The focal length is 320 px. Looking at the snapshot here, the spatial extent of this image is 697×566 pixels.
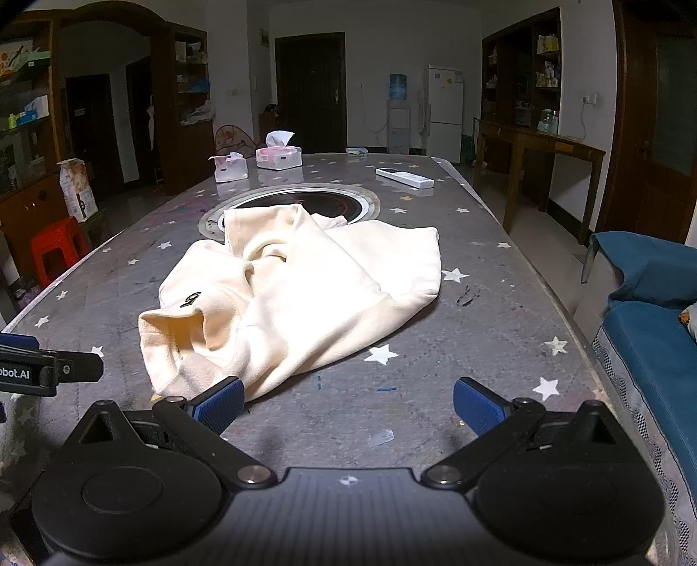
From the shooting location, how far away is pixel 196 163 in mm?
3483

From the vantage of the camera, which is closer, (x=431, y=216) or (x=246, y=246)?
(x=246, y=246)

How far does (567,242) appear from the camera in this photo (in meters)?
2.06

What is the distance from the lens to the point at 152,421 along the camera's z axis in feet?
0.25

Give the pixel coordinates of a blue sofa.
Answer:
(652, 331)

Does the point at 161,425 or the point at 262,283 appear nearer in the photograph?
the point at 161,425

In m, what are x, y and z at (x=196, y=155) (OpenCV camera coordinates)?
(-1.911, -1.828, 3.439)

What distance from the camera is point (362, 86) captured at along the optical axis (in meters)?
4.01

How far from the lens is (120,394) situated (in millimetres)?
200

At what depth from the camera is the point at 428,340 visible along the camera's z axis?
0.25 metres

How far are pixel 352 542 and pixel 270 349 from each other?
0.580 feet

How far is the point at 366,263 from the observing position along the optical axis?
1.103ft

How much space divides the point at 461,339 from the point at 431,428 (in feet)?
0.30

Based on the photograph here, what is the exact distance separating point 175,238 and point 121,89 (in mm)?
5135

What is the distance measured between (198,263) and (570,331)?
1.170ft

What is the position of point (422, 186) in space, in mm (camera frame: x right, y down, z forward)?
(151, -236, 622)

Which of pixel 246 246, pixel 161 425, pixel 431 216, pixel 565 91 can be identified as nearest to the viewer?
pixel 161 425

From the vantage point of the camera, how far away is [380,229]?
1.275ft
